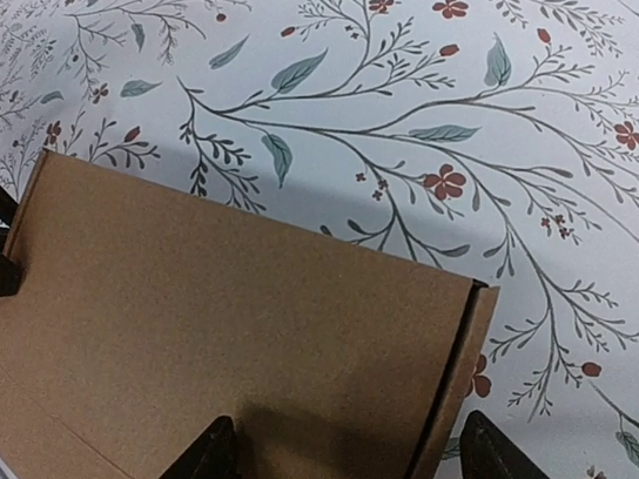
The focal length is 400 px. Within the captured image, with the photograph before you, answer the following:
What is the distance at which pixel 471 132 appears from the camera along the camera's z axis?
5.97 inches

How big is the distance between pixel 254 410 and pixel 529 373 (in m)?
0.096

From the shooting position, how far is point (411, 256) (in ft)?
0.481

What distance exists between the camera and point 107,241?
0.125 meters

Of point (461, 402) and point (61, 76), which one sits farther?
point (61, 76)

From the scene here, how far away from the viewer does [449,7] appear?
0.554 ft

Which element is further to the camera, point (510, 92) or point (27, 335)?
point (510, 92)

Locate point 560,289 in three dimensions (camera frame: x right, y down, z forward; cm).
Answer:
(8.9, 1.9, 12.9)

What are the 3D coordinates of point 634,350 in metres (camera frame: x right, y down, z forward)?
(0.119, 0.043, 0.115)

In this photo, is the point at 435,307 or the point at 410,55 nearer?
the point at 435,307

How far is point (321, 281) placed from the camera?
102 mm

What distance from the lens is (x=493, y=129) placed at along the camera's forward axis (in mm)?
149

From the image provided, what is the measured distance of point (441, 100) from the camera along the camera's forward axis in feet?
0.519

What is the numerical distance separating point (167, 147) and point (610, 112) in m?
0.211

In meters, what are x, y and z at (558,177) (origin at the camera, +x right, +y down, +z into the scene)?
(0.094, -0.024, 0.138)

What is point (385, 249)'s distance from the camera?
15.0 cm

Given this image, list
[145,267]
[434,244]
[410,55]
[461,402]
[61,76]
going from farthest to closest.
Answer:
[61,76], [410,55], [434,244], [145,267], [461,402]

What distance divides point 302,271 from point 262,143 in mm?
90

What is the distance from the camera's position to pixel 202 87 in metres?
0.194

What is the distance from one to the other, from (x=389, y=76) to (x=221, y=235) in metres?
0.107

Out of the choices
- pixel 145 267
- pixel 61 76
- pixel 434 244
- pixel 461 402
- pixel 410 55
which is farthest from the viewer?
pixel 61 76

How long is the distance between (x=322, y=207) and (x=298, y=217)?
10 mm

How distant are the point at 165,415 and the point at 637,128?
21.1 centimetres
